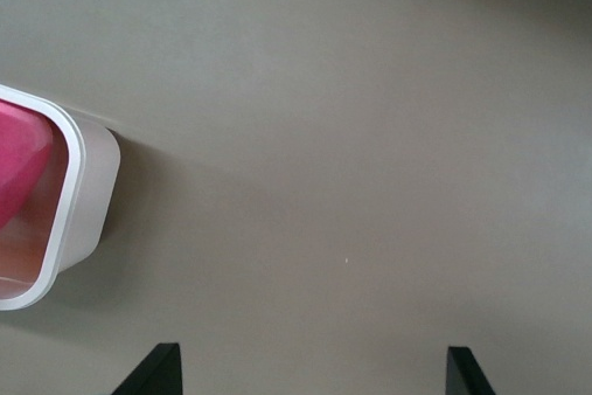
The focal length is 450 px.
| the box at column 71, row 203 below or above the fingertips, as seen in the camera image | above |
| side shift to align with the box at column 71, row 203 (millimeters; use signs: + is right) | -278 |
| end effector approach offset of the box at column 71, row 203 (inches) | 12.4 |
